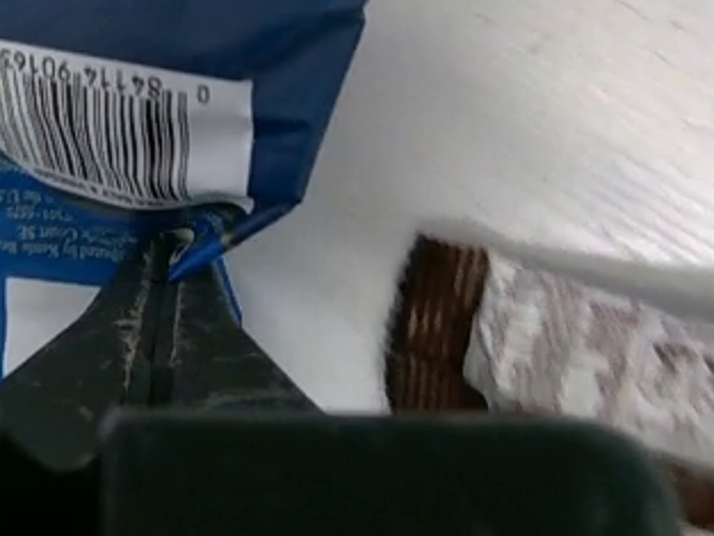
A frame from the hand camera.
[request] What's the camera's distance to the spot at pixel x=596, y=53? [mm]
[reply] 142 mm
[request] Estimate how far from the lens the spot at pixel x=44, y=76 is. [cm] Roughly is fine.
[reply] 12 cm
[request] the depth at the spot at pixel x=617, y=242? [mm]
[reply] 155 mm
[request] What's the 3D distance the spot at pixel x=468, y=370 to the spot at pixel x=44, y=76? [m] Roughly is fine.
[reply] 0.08 m
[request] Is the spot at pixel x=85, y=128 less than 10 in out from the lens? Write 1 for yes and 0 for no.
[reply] 1
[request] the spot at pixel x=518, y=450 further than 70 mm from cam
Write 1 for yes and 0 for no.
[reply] 0
